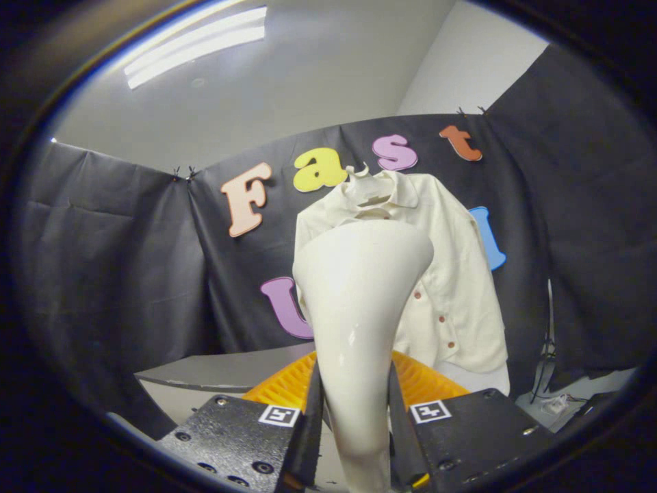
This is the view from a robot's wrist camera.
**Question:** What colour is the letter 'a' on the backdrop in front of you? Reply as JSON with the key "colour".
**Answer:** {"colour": "yellow"}

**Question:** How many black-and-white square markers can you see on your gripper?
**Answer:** There are two square markers on my gripper.

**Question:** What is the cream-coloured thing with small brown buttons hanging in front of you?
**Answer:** A shirt

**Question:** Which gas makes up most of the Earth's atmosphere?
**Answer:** Nitrogen

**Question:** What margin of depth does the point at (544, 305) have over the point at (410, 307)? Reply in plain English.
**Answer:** The point at (544, 305) is 24.4 cm farther back.

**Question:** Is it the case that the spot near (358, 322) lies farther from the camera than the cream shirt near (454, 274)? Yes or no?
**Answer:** No.

